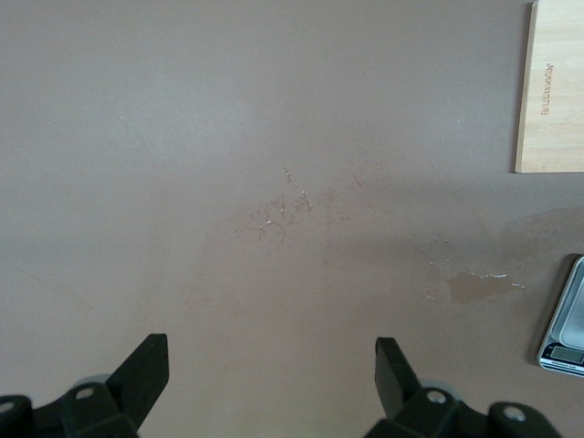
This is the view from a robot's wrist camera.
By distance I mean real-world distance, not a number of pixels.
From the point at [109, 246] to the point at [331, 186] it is 38 cm.
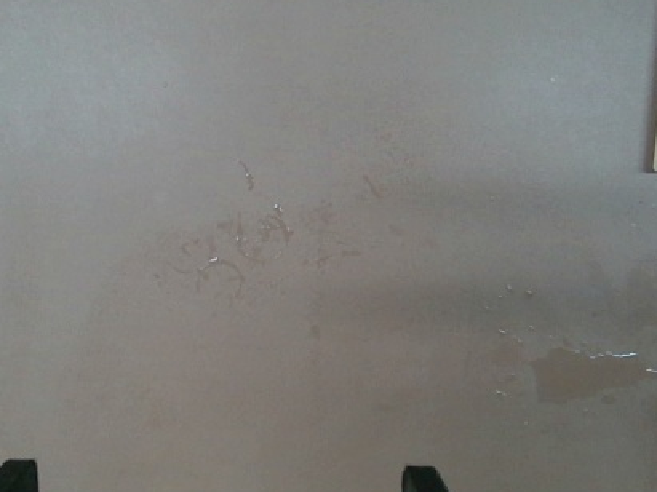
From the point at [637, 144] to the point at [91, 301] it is 50 cm.
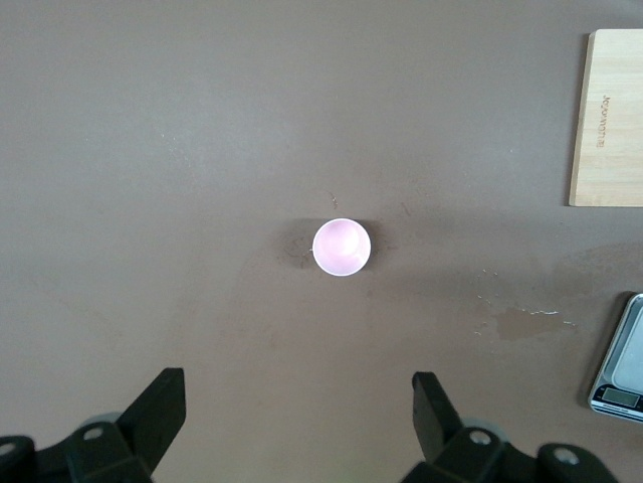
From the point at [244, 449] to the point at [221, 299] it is 27 cm.
